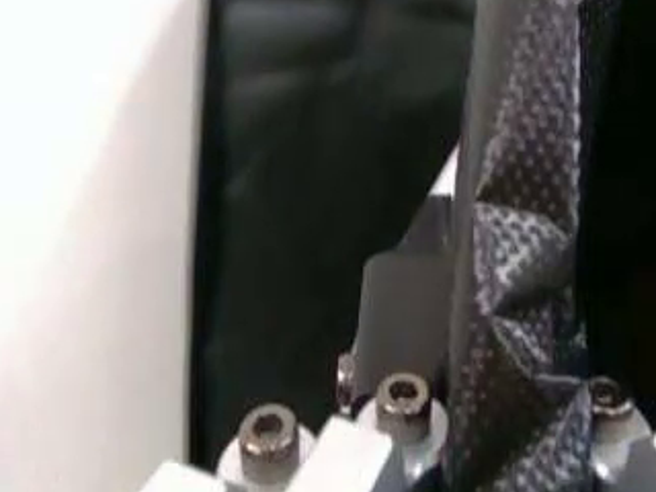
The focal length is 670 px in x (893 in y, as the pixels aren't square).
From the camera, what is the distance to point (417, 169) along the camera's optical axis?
374 mm

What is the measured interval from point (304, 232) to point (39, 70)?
136mm

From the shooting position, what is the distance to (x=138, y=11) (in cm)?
33.3

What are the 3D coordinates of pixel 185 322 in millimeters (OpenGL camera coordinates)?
(-78, -32, -384)

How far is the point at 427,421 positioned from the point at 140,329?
0.30m

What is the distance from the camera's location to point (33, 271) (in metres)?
0.35

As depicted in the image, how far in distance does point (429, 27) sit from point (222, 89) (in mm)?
119

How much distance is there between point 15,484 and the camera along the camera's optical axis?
1.239 feet

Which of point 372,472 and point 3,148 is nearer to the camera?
point 372,472

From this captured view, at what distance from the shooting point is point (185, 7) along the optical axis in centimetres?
33.9

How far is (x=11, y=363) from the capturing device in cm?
36.0

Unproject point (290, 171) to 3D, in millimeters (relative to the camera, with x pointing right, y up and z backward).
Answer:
(-17, 27, -326)

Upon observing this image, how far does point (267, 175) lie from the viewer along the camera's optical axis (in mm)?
320

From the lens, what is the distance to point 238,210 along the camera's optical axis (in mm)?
318

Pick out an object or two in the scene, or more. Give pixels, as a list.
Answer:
- bag (521, 257)

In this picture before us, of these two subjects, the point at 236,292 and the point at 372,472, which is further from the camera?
the point at 236,292

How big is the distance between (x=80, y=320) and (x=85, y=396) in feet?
0.11

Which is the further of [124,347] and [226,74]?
[124,347]
